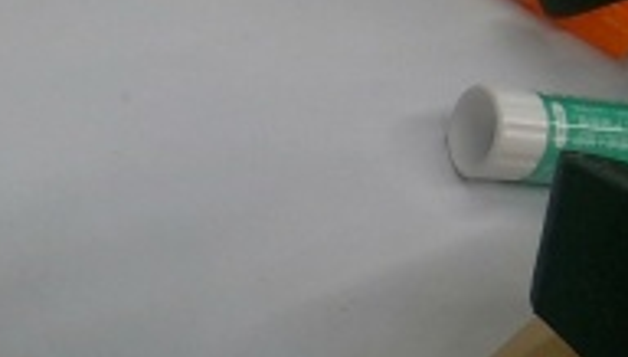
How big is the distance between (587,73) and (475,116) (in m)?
0.077

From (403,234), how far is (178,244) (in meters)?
0.061

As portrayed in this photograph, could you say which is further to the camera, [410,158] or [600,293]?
[410,158]

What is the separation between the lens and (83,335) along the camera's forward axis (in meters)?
0.145

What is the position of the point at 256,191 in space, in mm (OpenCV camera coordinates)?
(-15, 3, 184)

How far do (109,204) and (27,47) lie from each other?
55 millimetres

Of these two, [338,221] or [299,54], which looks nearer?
[338,221]

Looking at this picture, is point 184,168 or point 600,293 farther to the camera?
point 184,168

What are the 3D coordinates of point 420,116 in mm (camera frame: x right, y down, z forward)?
(30, -19, 221)

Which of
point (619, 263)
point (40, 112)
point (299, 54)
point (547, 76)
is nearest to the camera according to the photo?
point (619, 263)

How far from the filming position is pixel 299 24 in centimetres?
22.8

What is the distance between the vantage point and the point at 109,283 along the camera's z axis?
0.154 meters

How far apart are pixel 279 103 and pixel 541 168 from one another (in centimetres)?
7.2

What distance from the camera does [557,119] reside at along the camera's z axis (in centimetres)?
20.1

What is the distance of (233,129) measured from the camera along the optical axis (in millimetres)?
193

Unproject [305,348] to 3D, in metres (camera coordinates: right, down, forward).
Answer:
(-0.002, 0.038, 0.163)

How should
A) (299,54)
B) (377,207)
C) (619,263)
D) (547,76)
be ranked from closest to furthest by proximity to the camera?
(619,263), (377,207), (299,54), (547,76)

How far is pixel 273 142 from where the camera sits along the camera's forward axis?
0.640 ft

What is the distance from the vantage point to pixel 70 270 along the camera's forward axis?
6.00 inches

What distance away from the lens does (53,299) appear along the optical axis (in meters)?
0.147

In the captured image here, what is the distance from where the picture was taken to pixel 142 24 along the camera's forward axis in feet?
0.673

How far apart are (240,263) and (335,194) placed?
1.40 inches
